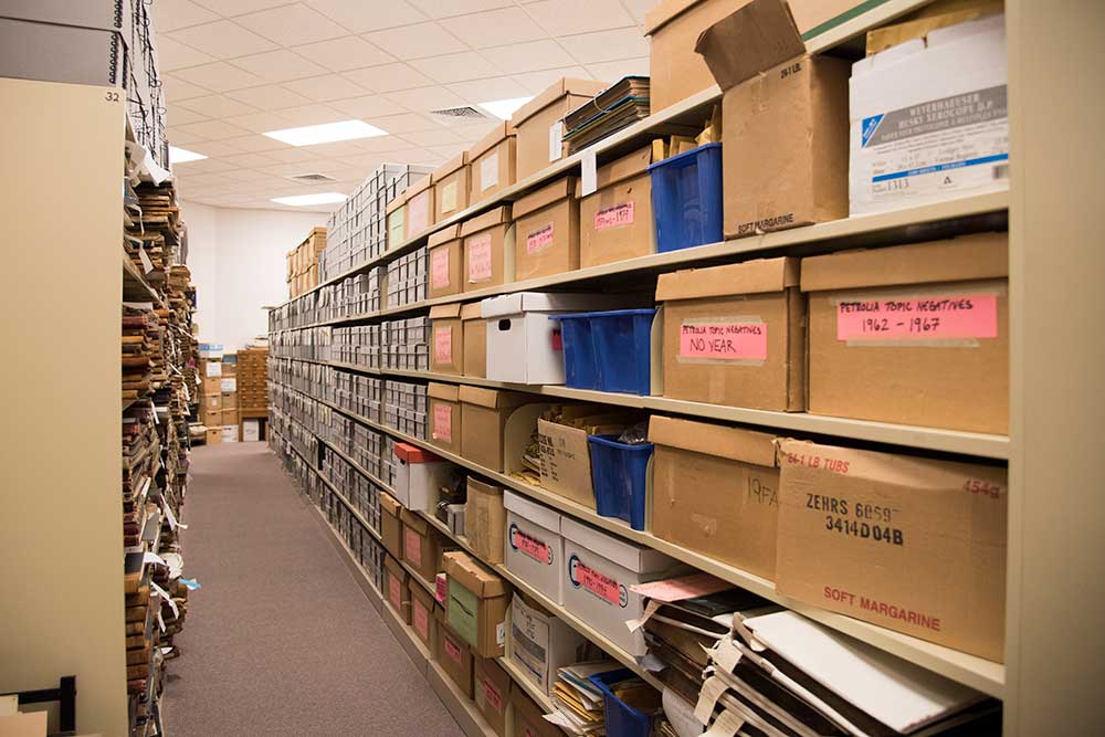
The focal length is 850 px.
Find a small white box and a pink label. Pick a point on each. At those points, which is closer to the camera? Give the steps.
Small white box: at (609, 581), depth: about 193.6 cm
Pink label: at (918, 318), depth: about 122.0 cm
Depths: 122.0 < 193.6
Closer to the camera: pink label
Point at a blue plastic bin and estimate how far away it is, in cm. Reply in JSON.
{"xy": [687, 198], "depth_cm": 167.4}
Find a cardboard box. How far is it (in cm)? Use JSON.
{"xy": [897, 541], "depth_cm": 121.7}
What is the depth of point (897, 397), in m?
1.247
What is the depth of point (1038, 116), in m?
1.078
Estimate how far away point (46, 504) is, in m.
1.742
